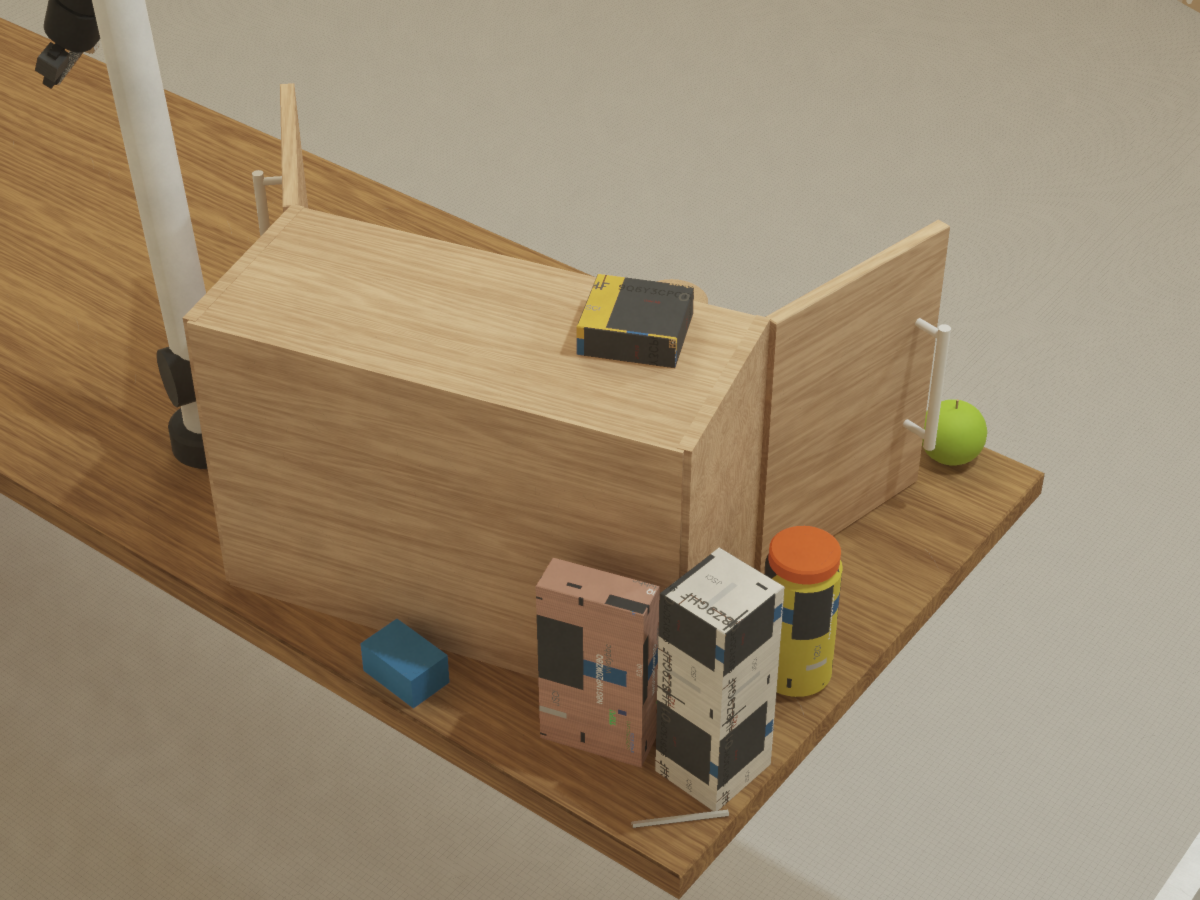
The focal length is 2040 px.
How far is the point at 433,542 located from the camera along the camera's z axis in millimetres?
1722

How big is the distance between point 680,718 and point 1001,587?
1529 mm

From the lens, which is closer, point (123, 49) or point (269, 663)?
point (123, 49)

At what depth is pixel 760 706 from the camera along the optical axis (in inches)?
64.31

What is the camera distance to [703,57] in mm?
4286

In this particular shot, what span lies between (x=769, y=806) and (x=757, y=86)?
1906 millimetres

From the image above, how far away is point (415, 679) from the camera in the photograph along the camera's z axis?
1.732 meters

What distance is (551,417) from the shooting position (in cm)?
158.0

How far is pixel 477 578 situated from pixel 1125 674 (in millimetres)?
1486

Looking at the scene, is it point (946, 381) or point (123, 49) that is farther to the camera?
point (946, 381)

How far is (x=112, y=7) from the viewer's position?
1747 millimetres

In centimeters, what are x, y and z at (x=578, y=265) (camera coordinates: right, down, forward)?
(-3.9, -33.5, 370.5)

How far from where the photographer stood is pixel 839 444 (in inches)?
72.33

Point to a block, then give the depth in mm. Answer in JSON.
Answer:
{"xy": [405, 663], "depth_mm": 1744}

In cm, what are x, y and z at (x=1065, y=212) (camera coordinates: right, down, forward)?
(87.6, -44.7, 383.4)

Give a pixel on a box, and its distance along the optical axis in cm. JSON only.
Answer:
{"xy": [635, 320], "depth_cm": 162.7}

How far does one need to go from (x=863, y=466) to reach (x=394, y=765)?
1.129 m

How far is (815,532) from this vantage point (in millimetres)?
1698

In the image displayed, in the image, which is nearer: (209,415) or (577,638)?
(577,638)
